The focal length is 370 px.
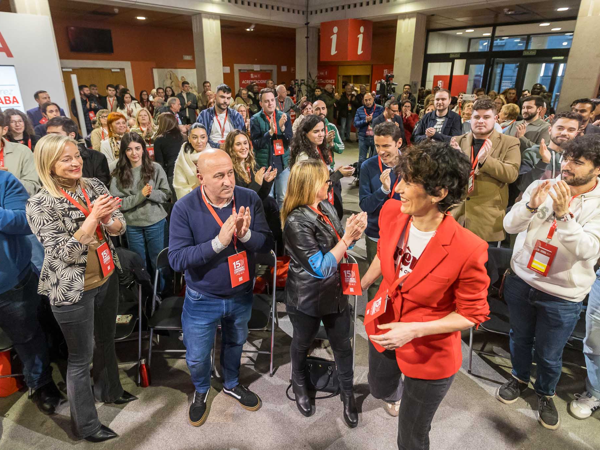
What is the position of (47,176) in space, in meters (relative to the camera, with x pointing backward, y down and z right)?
(-1.84, -0.25, -1.27)

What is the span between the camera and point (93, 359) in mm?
2243

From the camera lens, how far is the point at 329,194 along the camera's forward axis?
3.04 metres

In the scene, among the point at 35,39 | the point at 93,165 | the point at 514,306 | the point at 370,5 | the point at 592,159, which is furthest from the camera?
the point at 370,5

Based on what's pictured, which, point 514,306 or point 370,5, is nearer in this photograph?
point 514,306

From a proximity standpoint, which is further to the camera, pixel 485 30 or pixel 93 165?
pixel 485 30

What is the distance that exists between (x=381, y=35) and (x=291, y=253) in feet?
52.4

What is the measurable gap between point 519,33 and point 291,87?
23.9 ft

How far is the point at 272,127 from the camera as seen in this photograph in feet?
16.1

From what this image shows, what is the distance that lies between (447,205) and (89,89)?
11150 millimetres

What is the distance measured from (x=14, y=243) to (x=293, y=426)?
2000 mm

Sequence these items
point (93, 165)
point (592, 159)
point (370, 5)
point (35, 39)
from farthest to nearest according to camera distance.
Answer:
point (370, 5), point (35, 39), point (93, 165), point (592, 159)

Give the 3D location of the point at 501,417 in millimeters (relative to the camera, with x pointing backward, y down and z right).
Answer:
(-2400, 1262, 1319)

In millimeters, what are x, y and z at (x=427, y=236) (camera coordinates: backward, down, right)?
(-1571, 50, 548)

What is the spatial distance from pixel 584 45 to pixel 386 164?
25.0 ft

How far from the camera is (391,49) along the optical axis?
15.3 metres

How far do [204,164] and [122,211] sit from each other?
1.62 m

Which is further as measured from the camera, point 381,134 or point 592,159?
point 381,134

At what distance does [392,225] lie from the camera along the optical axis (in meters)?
1.73

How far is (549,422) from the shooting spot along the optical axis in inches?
91.1

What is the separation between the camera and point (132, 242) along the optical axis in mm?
3349

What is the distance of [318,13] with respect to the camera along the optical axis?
41.7 feet

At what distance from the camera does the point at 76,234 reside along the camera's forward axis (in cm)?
182
